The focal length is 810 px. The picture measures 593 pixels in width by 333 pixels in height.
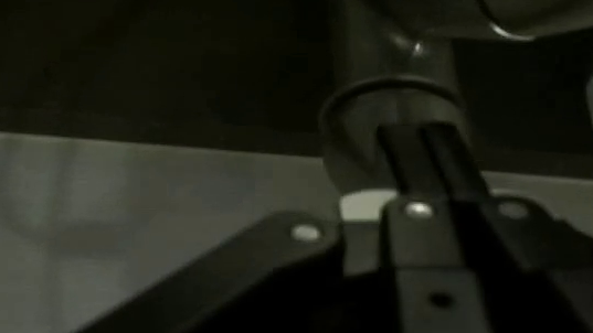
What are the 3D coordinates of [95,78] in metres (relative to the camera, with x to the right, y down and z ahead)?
(-0.093, -0.041, 0.371)

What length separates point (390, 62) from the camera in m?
0.261

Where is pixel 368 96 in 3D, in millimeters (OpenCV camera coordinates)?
(23, -23, 258)

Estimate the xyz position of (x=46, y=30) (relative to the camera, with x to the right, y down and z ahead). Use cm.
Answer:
(-11.8, -6.4, 37.5)

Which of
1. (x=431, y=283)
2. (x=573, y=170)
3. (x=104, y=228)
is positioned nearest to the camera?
(x=431, y=283)

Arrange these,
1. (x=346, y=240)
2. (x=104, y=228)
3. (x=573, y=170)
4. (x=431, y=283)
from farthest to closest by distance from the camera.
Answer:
1. (x=573, y=170)
2. (x=104, y=228)
3. (x=346, y=240)
4. (x=431, y=283)

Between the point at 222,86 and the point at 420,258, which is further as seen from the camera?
the point at 222,86

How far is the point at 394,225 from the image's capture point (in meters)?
0.126

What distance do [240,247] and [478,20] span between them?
105 millimetres

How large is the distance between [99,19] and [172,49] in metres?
0.038

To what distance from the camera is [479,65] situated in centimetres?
40.0

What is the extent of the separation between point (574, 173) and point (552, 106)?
3.4cm

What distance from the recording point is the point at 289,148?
0.376m

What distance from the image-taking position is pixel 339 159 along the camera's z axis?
0.845ft

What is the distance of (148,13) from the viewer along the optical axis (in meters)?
0.386

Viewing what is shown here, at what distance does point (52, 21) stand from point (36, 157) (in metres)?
0.067

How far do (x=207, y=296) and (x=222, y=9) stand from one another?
30.2 centimetres

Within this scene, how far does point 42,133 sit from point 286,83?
0.114m

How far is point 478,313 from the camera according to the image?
9.9 centimetres

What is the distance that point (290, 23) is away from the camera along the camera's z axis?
39.4cm

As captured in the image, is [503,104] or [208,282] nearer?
[208,282]

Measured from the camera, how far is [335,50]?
27.9cm

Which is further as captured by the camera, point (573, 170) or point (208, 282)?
point (573, 170)
